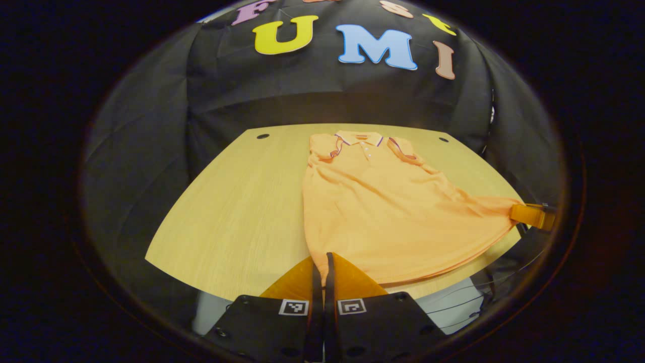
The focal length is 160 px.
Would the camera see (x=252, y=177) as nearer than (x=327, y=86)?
Yes

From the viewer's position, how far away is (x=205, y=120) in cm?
72.1

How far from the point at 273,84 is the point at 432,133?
0.897m

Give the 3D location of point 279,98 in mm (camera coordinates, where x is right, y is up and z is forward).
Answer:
(-213, 490, 676)

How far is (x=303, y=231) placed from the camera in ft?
0.906

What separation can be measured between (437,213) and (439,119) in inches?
30.83

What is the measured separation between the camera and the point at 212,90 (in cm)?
59.4

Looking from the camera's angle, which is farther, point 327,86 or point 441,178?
point 327,86

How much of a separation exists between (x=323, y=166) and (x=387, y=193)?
18.6 centimetres

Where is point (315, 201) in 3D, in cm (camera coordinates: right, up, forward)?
(-1.3, -3.9, 32.6)

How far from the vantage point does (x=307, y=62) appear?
54.7 cm

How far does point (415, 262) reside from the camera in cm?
19.9

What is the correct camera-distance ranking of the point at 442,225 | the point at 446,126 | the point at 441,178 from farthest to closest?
the point at 446,126, the point at 441,178, the point at 442,225

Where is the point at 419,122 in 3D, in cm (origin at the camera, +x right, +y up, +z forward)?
(55.6, 40.3, 73.6)

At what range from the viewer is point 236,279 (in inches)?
7.56

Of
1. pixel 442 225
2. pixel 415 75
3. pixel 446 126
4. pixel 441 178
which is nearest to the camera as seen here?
pixel 442 225

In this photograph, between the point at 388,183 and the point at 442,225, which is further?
the point at 388,183

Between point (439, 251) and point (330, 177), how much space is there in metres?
0.302

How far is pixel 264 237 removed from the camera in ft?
0.872

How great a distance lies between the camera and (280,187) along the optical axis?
380mm

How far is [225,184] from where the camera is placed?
0.400 meters

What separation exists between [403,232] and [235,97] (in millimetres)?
968

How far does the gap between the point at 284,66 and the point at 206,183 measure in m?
0.681
